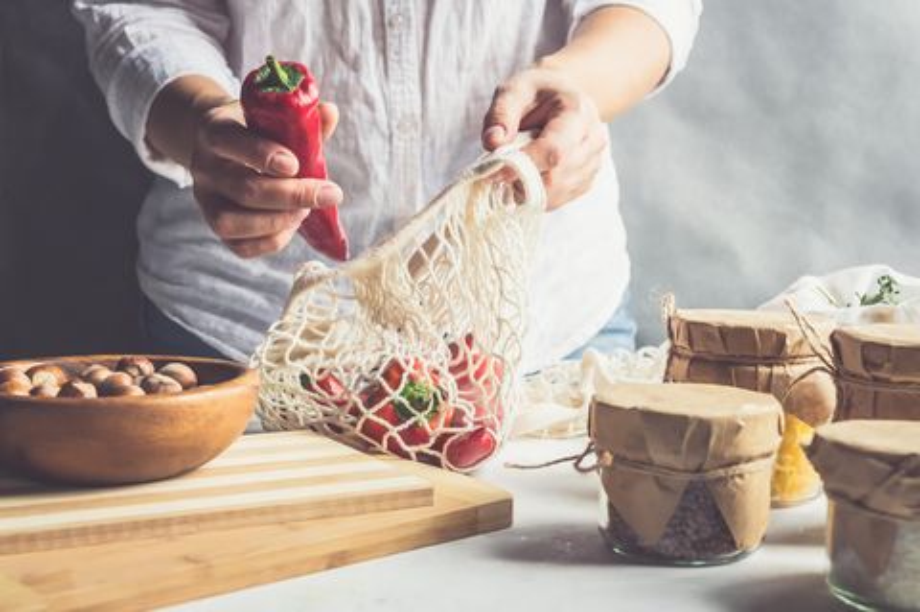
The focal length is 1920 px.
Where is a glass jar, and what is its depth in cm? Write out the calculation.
Location: (765, 373)
Endpoints: (671, 304), (819, 494)
Size in pixels = sqrt((819 - 671)^2 + (494 - 304)^2) = 241 px
Actual size ≈ 15.3 cm
Depth = focal length * actual size / size in pixels = 1920 * 15.3 / 241 = 121.9 cm
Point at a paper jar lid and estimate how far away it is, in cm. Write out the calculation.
Location: (685, 424)
Endpoints: (591, 421), (781, 428)
Size in pixels = sqrt((781 - 591)^2 + (428 - 421)^2) = 190 px
Actual size ≈ 10.7 cm
Depth = focal length * actual size / size in pixels = 1920 * 10.7 / 190 = 108.1 cm
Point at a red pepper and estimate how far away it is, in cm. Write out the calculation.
Location: (299, 133)
Endpoints: (267, 58), (338, 259)
Size in pixels = sqrt((338 - 267)^2 + (259 - 58)^2) = 213 px
Actual size ≈ 16.5 cm
Depth = focal length * actual size / size in pixels = 1920 * 16.5 / 213 = 148.7 cm
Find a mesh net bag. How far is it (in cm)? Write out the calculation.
Location: (414, 329)
Endpoints: (322, 432), (541, 183)
Size in pixels = sqrt((541 - 322)^2 + (432 - 183)^2) = 332 px
Actual size ≈ 23.3 cm
Depth = focal length * actual size / size in pixels = 1920 * 23.3 / 332 = 134.7 cm
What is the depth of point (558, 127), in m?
1.422
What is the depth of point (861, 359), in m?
1.144
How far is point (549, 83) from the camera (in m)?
1.454
